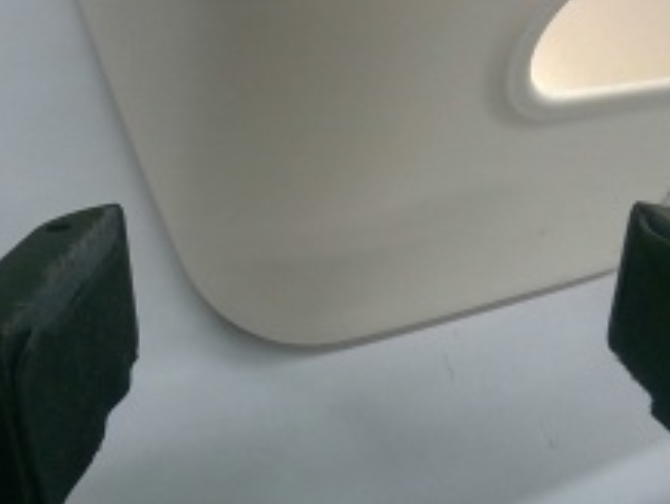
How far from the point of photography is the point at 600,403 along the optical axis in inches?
7.35

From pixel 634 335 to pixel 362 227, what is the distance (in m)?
0.055

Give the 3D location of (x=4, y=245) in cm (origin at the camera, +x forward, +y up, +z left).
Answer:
(18.0, 0.2, 8.9)

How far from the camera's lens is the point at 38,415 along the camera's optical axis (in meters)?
0.074

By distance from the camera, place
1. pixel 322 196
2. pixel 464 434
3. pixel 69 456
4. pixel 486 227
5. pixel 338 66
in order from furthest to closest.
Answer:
pixel 464 434, pixel 486 227, pixel 322 196, pixel 338 66, pixel 69 456

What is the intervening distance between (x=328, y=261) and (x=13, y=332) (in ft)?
0.254

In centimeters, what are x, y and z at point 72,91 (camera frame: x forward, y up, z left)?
(22.7, 5.4, 8.9)

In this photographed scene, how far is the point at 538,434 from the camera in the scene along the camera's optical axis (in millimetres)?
176

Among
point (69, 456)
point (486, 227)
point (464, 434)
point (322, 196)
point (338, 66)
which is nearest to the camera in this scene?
point (69, 456)

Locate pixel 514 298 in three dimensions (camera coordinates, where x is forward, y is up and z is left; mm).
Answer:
(197, -14, -52)

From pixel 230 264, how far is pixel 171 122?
33 millimetres

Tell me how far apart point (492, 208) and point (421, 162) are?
2.8 centimetres

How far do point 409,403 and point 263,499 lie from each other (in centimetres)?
4.6

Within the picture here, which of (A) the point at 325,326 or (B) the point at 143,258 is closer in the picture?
(A) the point at 325,326

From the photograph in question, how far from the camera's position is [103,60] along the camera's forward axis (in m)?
0.224

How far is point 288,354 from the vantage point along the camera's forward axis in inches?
6.93

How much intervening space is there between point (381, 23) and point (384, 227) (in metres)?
0.048

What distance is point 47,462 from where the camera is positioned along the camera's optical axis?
0.246 ft

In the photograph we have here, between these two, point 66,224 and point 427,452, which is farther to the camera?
point 427,452

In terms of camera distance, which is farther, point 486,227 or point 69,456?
point 486,227

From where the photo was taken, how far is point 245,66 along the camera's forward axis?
0.106m

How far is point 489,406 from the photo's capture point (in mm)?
179

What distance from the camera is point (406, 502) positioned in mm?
156
